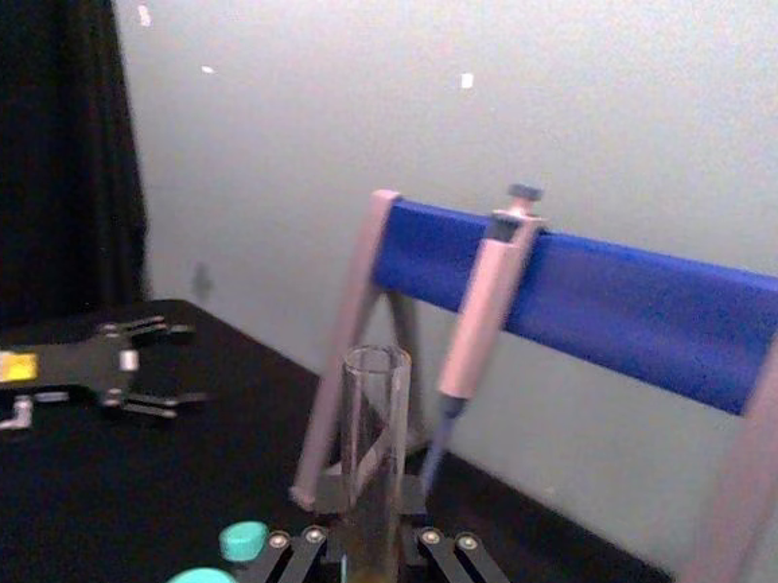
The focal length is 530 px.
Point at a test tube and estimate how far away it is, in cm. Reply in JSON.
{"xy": [376, 387], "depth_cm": 12.5}
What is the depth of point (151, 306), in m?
0.91
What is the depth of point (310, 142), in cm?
62.5
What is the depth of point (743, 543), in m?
0.25
